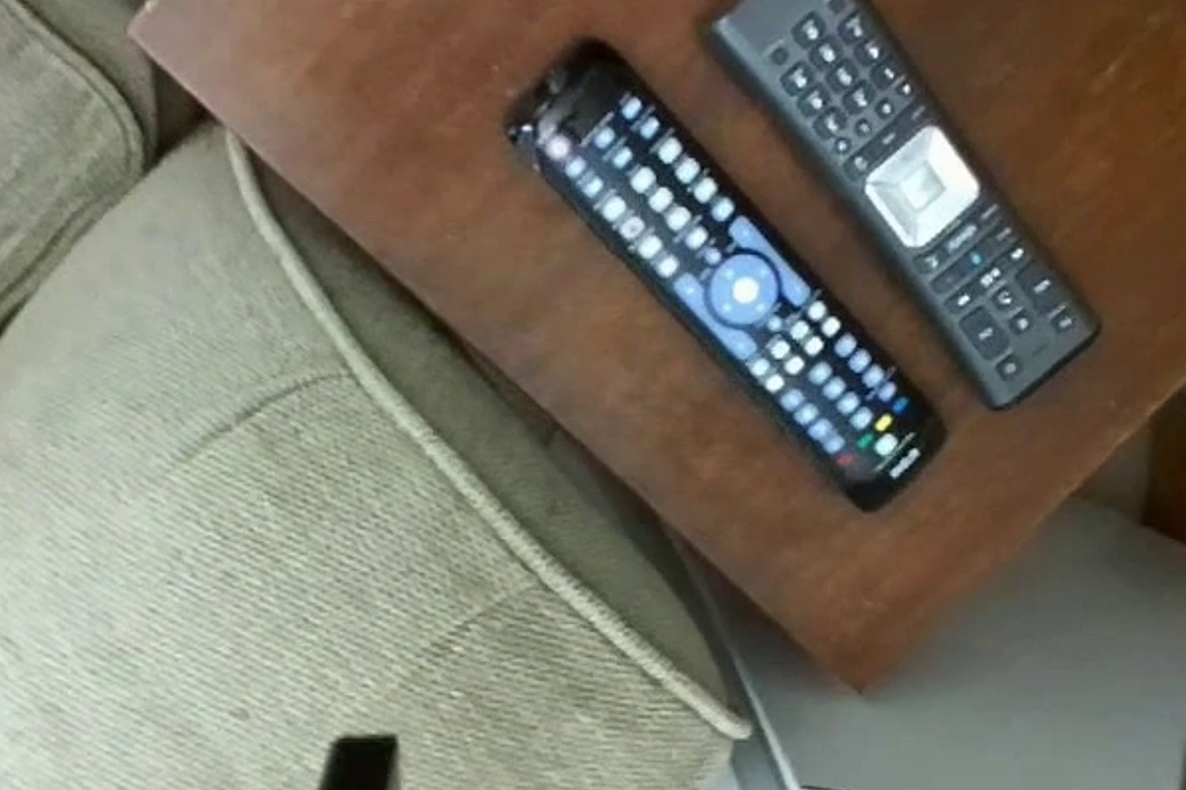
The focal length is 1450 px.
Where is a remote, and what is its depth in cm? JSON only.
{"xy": [807, 46], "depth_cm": 52.8}
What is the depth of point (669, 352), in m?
0.578
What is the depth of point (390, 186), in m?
0.545
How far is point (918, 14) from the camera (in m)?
0.543
